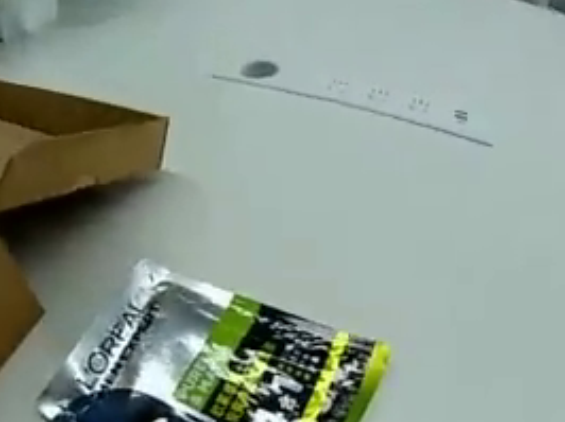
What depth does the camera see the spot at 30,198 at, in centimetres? About 21.1 cm
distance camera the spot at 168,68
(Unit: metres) About 0.473 m
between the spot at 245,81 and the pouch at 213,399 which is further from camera The spot at 245,81
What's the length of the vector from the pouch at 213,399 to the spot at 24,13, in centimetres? About 67.5 cm
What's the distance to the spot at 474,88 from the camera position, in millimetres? About 456 mm
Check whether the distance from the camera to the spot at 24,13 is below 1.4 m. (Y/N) Y
